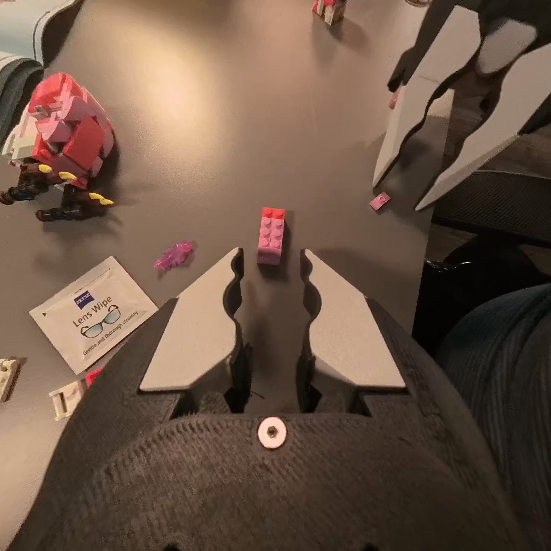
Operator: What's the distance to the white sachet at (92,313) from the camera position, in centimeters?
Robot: 14.4
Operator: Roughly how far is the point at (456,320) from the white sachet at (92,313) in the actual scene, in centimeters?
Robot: 33.0
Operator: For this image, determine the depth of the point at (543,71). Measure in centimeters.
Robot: 12.7
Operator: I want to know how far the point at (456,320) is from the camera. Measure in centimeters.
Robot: 25.2
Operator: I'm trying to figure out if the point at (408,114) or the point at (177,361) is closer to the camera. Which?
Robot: point at (177,361)
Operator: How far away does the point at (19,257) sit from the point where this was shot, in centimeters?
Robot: 15.0
